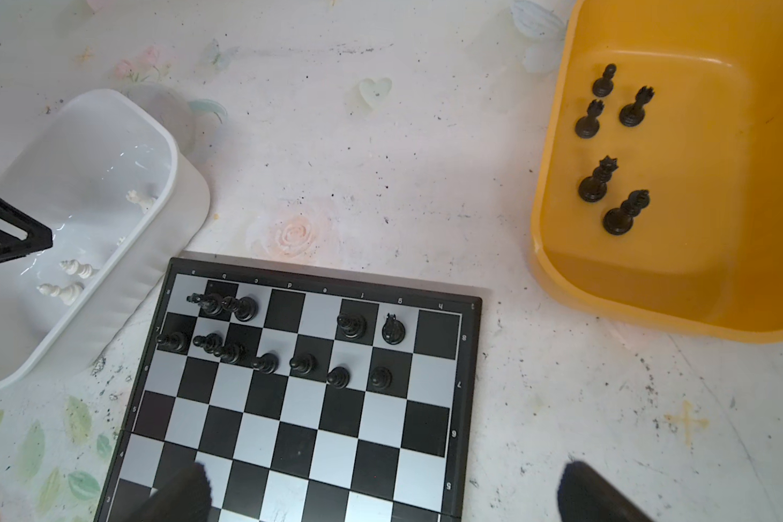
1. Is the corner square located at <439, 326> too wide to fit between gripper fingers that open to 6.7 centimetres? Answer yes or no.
No.
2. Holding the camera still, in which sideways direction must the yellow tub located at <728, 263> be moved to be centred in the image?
left
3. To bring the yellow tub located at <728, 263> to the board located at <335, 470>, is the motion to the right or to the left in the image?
left
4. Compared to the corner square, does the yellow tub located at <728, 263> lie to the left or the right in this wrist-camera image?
right
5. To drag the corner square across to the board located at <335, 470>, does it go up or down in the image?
down
